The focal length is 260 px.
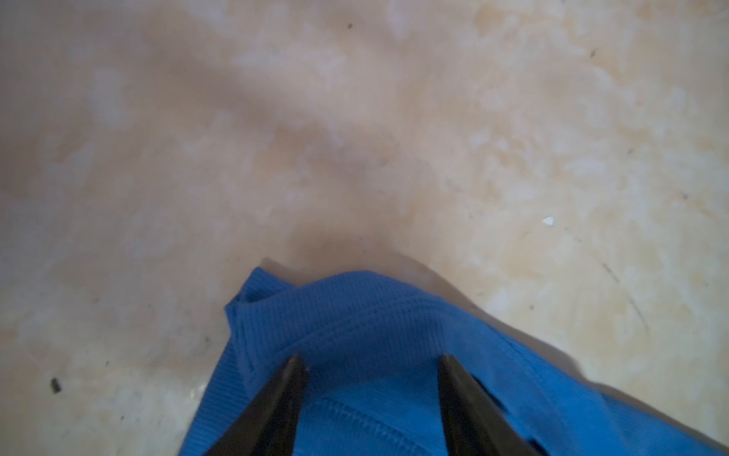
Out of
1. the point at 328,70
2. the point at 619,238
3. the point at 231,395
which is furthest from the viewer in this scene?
the point at 619,238

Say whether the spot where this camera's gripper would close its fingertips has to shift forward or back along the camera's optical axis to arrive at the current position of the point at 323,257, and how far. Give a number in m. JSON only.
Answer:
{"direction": "forward", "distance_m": 0.025}

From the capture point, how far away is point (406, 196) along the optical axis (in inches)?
5.05

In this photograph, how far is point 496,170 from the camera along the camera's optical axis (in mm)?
138

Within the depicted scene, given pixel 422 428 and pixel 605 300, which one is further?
pixel 605 300

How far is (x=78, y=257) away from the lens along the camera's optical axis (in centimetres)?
10.3

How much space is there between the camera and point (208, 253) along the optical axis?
111 millimetres

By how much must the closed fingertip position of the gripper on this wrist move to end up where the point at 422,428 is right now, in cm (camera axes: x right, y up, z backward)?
(2.5, -3.3, -1.9)

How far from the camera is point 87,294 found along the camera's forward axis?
102mm

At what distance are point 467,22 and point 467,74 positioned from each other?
0.03 meters

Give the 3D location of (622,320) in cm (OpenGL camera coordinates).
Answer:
(14.4, -5.0, -14.5)

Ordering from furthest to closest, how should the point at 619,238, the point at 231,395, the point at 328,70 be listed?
the point at 619,238, the point at 328,70, the point at 231,395

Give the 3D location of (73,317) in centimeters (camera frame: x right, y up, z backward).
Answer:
(-11.7, -3.4, -10.1)

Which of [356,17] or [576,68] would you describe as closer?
[356,17]

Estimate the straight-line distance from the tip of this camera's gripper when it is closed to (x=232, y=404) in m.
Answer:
0.06

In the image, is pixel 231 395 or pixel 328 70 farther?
pixel 328 70

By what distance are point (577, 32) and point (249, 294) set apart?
0.748 ft

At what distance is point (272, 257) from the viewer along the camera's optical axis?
0.379 feet

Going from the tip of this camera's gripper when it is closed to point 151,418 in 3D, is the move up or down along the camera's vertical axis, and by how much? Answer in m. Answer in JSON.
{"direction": "down", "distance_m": 0.022}

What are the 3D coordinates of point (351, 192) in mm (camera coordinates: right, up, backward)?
(-8, 15, -124)

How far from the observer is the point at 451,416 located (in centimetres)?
8.1

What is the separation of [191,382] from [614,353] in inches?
8.42

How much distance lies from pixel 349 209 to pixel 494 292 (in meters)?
0.09

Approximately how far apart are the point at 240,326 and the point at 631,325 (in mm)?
206

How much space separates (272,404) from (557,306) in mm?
146

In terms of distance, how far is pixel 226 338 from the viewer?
11.0 centimetres

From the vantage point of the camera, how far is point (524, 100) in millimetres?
144
